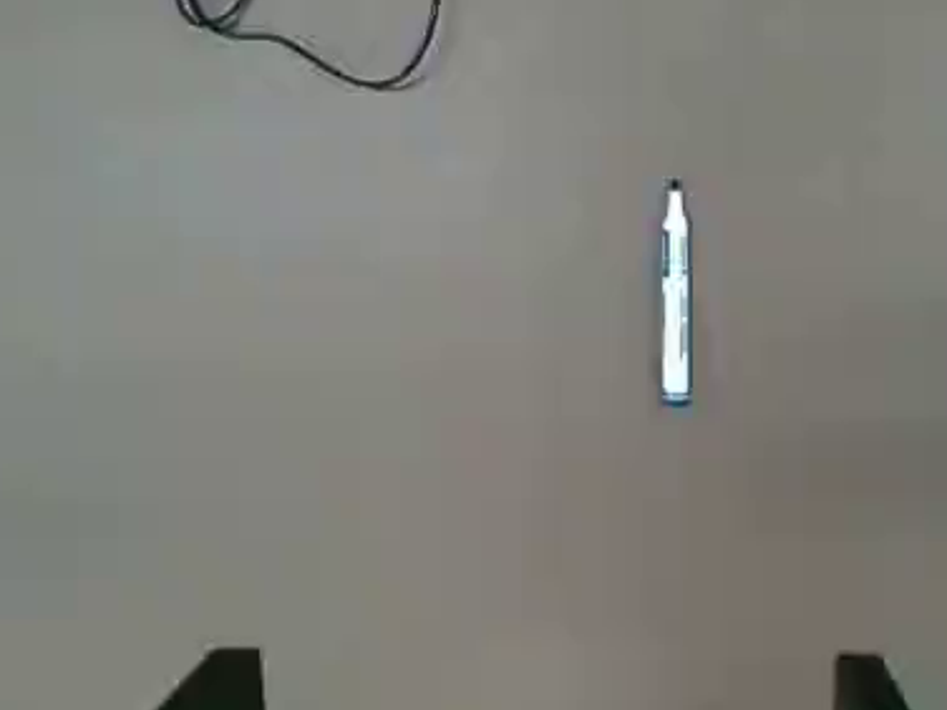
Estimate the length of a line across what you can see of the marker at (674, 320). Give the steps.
Real span ≈ 13.7 cm
Endpoints: (674, 180), (674, 404)
Span in pixels = 404 - 180 = 224 px
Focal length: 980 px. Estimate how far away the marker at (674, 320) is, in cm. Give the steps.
Depth = focal length × real span / span in pixels = 980 × 13.7 / 224 = 59.9 cm
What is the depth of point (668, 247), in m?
0.598
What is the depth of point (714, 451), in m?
0.613
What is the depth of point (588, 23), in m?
0.586
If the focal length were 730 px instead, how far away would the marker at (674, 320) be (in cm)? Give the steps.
Depth = focal length × real span / span in pixels = 730 × 13.7 / 224 = 44.6 cm
